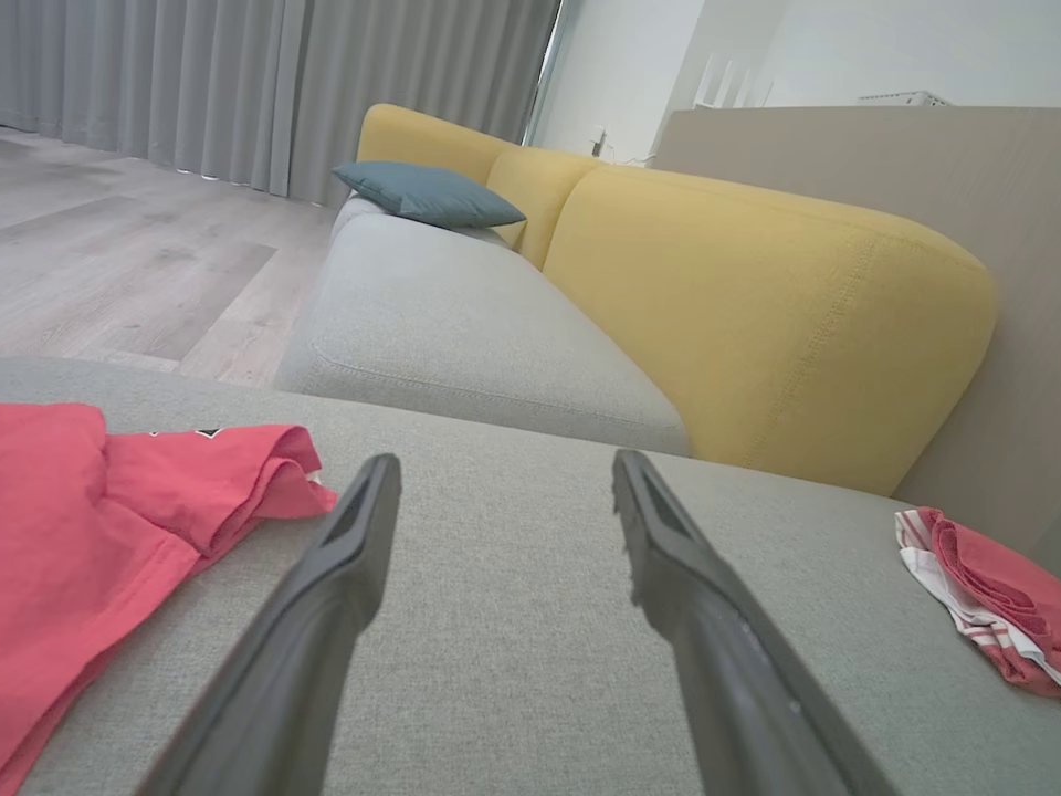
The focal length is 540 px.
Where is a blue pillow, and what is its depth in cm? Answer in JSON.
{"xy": [427, 195], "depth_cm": 162.8}
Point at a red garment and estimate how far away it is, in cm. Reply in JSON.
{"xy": [3, 526], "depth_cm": 21.0}
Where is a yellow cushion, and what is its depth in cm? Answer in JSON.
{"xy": [799, 311], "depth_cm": 68.7}
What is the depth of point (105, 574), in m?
0.22
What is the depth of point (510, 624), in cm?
27.9
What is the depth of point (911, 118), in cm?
91.9
